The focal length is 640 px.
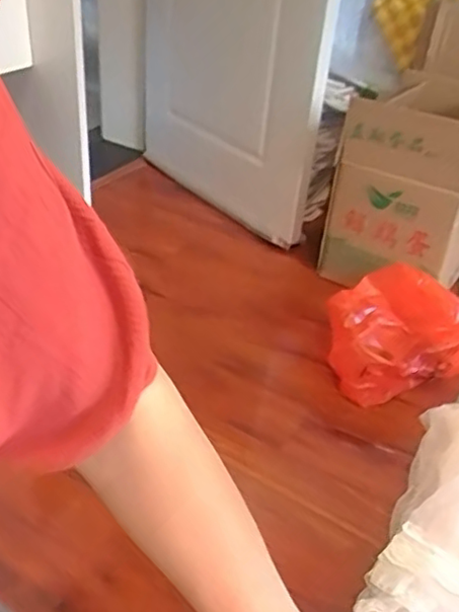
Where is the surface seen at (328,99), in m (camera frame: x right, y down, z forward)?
(0.271, -0.565, 1.817)

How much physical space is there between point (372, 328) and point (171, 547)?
1042 mm

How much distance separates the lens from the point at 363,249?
1.68 m

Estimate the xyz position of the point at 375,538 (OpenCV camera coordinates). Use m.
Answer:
(0.250, 0.399, 1.077)

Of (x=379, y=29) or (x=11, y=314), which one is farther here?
(x=379, y=29)

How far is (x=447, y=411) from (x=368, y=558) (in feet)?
1.77

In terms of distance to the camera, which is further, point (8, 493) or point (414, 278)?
point (414, 278)

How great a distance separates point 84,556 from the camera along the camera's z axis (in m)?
1.03

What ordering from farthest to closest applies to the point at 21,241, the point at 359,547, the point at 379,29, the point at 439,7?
1. the point at 379,29
2. the point at 439,7
3. the point at 359,547
4. the point at 21,241

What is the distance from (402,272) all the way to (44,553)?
93.5cm

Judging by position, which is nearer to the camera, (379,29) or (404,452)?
(404,452)

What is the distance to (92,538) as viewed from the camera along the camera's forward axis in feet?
3.54

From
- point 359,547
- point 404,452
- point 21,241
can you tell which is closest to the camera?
point 21,241

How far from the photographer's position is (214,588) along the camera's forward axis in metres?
0.37

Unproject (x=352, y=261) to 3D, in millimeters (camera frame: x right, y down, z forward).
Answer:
(319, -112, 1695)

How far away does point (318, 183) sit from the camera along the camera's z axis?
203.8 cm

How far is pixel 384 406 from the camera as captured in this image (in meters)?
1.38

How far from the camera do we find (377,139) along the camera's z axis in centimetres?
150.9

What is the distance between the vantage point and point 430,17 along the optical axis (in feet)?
6.11

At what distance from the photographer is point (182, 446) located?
0.37 m

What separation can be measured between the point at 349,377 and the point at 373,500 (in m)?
0.29

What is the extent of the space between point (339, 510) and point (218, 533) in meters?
0.81

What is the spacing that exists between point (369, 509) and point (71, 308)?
95.2 cm
